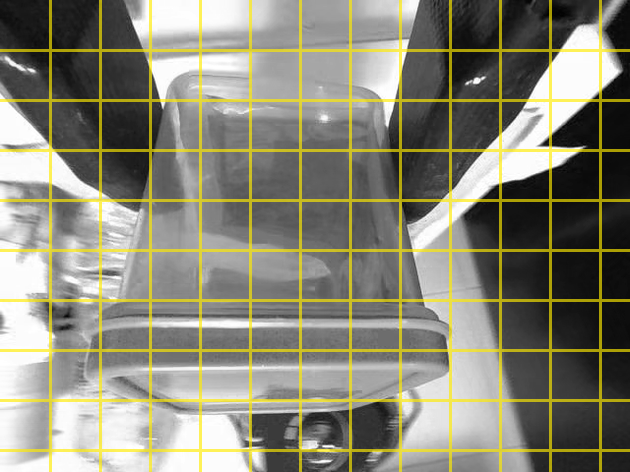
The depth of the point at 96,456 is 25 cm.
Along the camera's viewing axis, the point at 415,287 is 7 cm out.
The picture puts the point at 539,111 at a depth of 24 cm.
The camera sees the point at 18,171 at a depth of 23 cm.
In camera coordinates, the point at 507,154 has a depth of 27 cm.
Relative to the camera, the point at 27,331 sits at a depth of 24 cm.
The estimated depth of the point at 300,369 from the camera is 6 cm.
